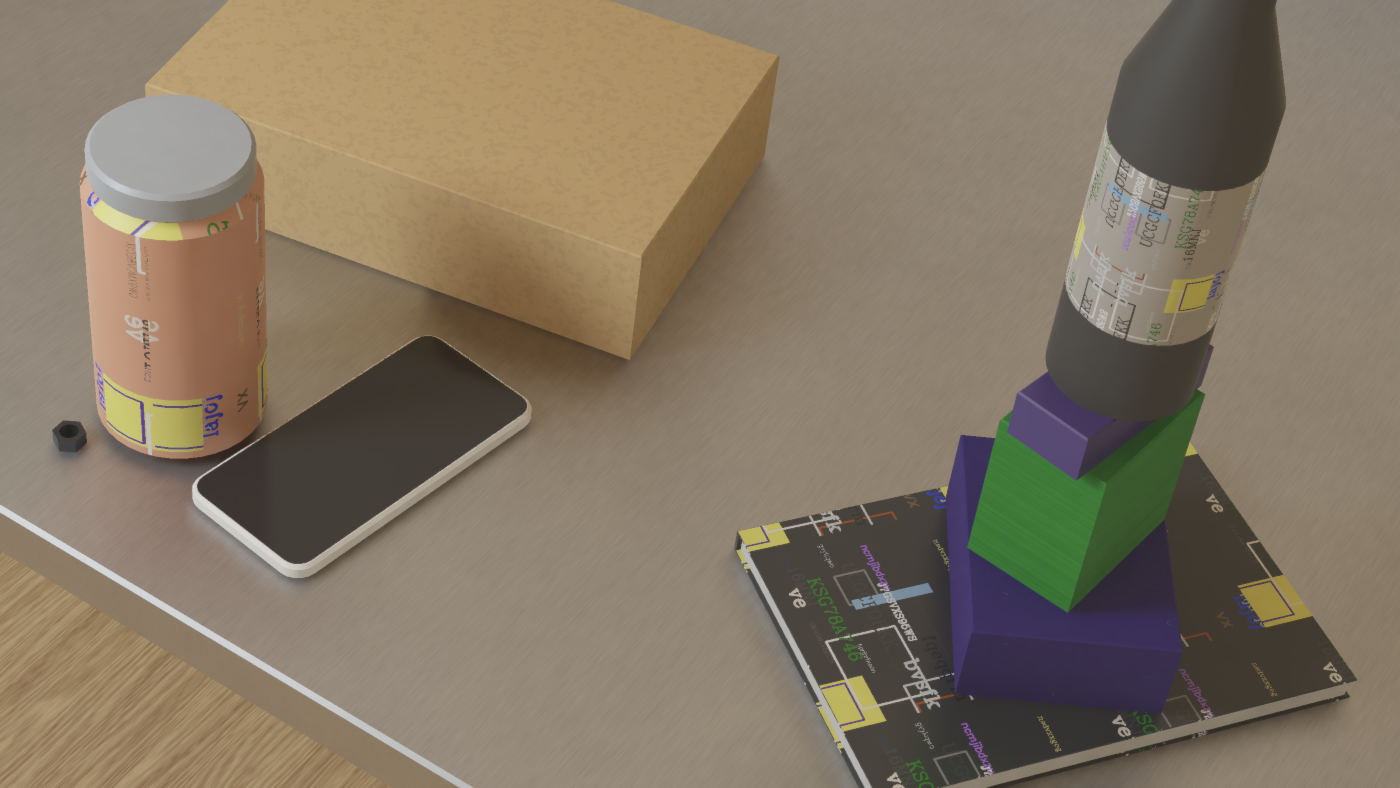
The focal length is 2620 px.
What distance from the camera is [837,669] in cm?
108.6

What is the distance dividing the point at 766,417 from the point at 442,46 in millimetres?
250

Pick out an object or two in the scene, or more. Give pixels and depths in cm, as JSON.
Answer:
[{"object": "jar", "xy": [176, 275], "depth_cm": 107.0}, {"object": "phone", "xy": [360, 455], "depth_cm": 115.2}]

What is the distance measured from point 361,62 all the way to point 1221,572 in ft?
1.554

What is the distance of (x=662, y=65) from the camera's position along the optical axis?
4.223ft

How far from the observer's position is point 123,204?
3.449ft

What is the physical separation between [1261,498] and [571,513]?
319mm

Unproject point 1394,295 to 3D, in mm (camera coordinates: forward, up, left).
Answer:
(1319, 50, -350)

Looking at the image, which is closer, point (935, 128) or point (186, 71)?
point (186, 71)

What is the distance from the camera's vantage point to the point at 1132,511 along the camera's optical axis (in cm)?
106.4

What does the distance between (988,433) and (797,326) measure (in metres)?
0.109

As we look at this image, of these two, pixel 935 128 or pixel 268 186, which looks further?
pixel 935 128

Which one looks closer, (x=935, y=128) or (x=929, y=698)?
(x=929, y=698)

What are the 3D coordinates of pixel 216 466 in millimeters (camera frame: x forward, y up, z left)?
(1139, -32, 211)

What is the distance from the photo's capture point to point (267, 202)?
4.112 feet

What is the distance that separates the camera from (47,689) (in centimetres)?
222.5

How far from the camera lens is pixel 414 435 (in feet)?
3.821

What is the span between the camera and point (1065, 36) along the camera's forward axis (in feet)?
4.768
